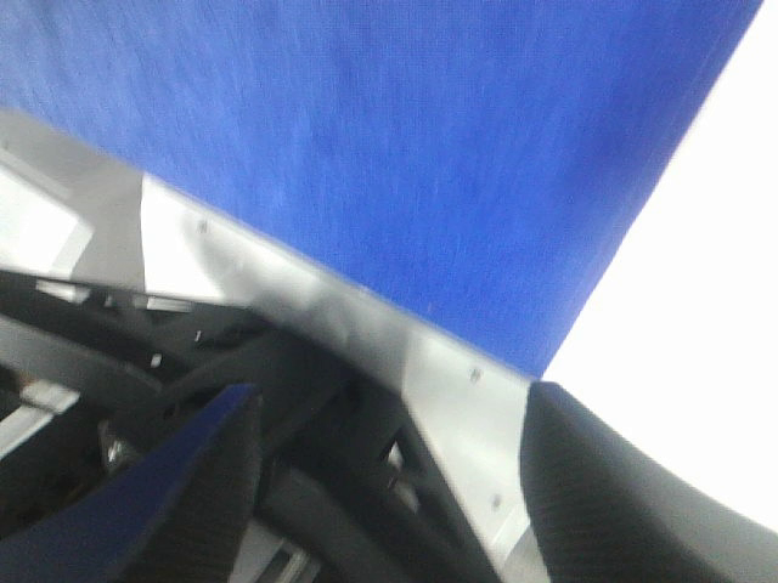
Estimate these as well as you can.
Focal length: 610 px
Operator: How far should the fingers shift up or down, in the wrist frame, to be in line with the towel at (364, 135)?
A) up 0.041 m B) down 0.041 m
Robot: A
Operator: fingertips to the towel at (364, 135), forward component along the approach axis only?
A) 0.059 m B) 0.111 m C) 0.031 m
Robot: B
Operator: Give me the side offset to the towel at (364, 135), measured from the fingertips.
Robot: left 0.006 m
